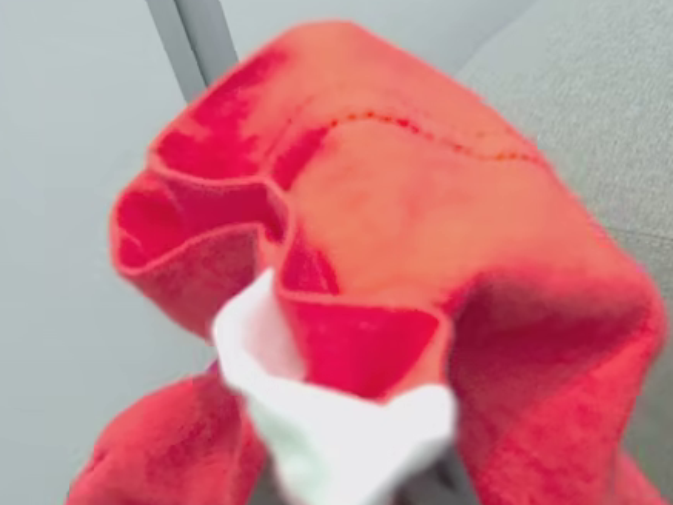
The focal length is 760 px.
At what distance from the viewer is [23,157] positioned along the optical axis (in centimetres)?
59.3

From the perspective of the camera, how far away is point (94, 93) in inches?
24.98

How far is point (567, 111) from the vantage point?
0.511 metres

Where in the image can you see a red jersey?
(418, 268)

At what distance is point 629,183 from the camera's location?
1.488 feet

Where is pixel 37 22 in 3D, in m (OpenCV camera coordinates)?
(-0.226, -0.174, 0.587)

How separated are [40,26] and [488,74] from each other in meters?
0.345

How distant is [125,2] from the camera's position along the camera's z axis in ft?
2.123

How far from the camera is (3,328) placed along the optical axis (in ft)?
1.966

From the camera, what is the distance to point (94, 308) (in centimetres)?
66.4

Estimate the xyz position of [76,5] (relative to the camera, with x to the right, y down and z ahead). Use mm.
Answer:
(-204, -194, 610)

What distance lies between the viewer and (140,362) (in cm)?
71.7
